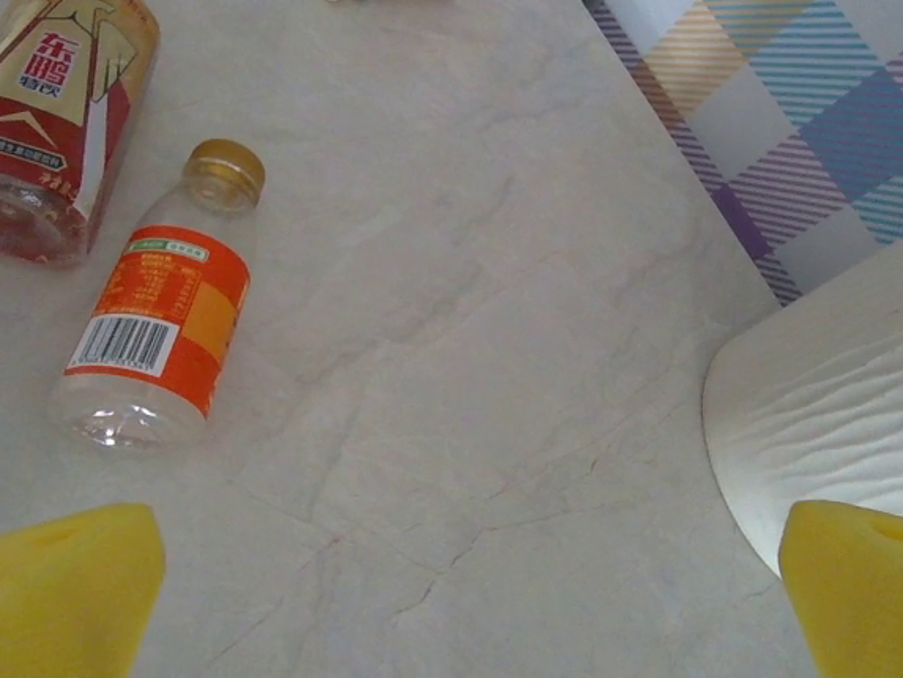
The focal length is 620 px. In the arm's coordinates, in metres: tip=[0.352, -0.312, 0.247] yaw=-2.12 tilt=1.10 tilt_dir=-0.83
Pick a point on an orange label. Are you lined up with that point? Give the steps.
Orange label: pixel (161, 327)
Going straight down, the gripper lands at: (212, 642)
Offset right in the picture ≈ -0.052 m
Offset up in the picture ≈ 0.106 m
Picture right, in the arm's axes = (cos(yaw), sin(yaw)) = (cos(-2.12), sin(-2.12)) = (-0.522, -0.853)
Picture up, in the arm's axes = (-sin(yaw), cos(yaw)) = (0.853, -0.522)
Move = offset right × picture right + offset up × picture up = -0.052 × (-0.522, -0.853) + 0.106 × (0.853, -0.522) = (0.118, -0.011) m
Target = tip + move = (0.352, -0.312) + (0.118, -0.011) = (0.470, -0.323) m
Length of the move = √(0.118² + (-0.011)²) = 0.119 m
Lined up (within 0.02 m)? 0.119 ≥ 0.02, so no
